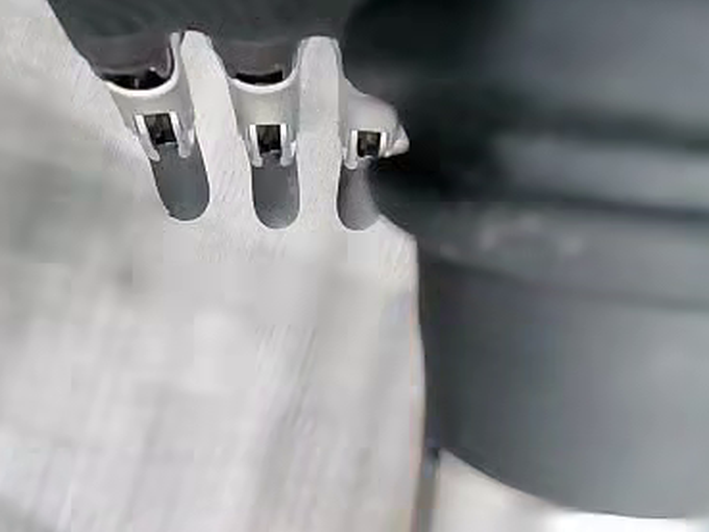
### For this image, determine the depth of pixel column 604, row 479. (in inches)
2.7

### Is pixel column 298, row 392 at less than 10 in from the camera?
nope

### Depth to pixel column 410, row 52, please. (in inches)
2.3

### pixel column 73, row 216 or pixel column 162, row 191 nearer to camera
pixel column 162, row 191

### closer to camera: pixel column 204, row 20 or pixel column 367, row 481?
pixel column 204, row 20

